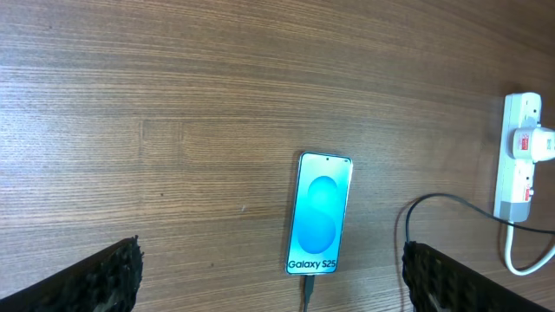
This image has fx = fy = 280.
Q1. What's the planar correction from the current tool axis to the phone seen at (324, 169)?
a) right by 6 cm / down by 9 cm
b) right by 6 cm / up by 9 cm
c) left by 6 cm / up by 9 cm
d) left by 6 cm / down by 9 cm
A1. a) right by 6 cm / down by 9 cm

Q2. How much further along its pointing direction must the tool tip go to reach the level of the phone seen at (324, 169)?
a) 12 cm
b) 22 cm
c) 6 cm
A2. b) 22 cm

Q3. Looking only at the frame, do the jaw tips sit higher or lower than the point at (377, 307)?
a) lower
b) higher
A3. b) higher

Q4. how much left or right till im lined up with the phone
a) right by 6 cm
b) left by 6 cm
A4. a) right by 6 cm

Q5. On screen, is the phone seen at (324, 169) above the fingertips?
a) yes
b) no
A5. a) yes

